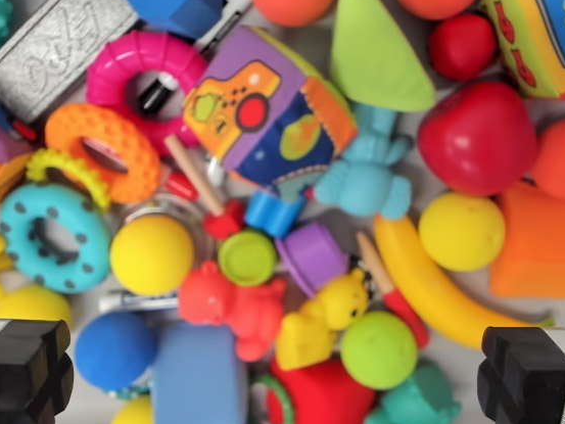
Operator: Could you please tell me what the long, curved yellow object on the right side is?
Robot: A toy banana
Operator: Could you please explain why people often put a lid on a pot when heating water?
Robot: A lid traps heat and steam, so the water boils faster and uses less energy.
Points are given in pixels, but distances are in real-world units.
Operator: Now find how far the spot at 305,362 is from the spot at 314,168.
Robot: Roughly 6.4 inches in a straight line.
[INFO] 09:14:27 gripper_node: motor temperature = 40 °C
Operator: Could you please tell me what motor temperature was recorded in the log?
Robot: The recorded motor temperature was 40 °C.
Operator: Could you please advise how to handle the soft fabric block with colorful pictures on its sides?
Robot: Grip opposite sides and squeeze gently
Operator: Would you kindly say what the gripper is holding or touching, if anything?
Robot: The gripper does not appear to be holding anything, as its jaws are wide apart.
